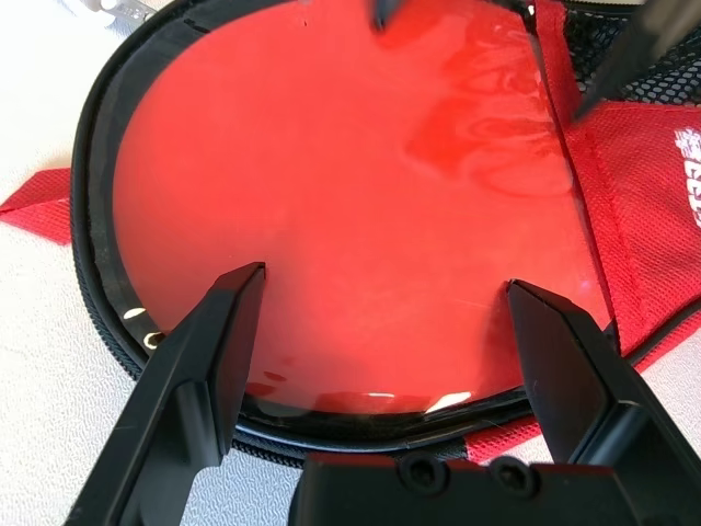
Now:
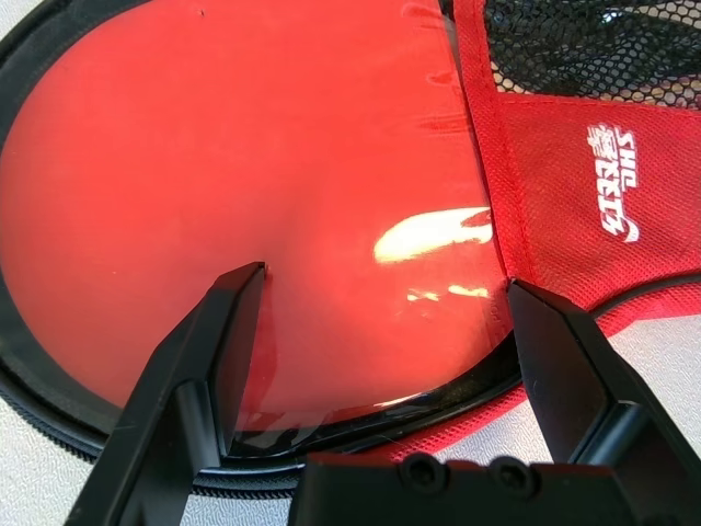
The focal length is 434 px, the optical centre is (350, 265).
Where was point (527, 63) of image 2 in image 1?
[608, 72]
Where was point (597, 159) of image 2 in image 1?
[686, 160]
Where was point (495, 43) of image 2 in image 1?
[576, 55]
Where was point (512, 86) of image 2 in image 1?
[595, 93]
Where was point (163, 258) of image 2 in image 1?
[271, 235]
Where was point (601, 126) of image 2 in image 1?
[688, 130]
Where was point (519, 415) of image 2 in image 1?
hidden
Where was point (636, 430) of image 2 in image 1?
on the gripper
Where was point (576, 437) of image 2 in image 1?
on the gripper
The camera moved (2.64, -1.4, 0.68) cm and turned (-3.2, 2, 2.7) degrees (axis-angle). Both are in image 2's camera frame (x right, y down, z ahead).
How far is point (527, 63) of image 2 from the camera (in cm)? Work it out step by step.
Same point in image 1: (608, 72)
Lens distortion: small
Corrected for the turn = (608, 72) rotated by (3.2, -2, -2.7) degrees = (585, 35)
Disparity in x = 585 − 527 = 58 px
Pixels from centre = 585 − 350 = 235 px
Depth = (focal length × move right − pixels from centre × move ahead) / disparity = (434 × 2.64 − 235 × 0.68) / 58 = (1145.76 − 159.8) / 58 = 985.96 / 58 = 17.0 cm
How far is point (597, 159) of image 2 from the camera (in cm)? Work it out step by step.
Same point in image 1: (686, 160)
Lens distortion: small
Corrected for the turn = (686, 160) rotated by (3.2, -2, -2.7) degrees = (662, 122)
Disparity in x = 662 − 597 = 65 px
Pixels from centre = 662 − 350 = 312 px
Depth = (focal length × move right − pixels from centre × move ahead) / disparity = (434 × 2.64 − 312 × 0.68) / 65 = (1145.76 − 212.16) / 65 = 933.6 / 65 = 14.4 cm
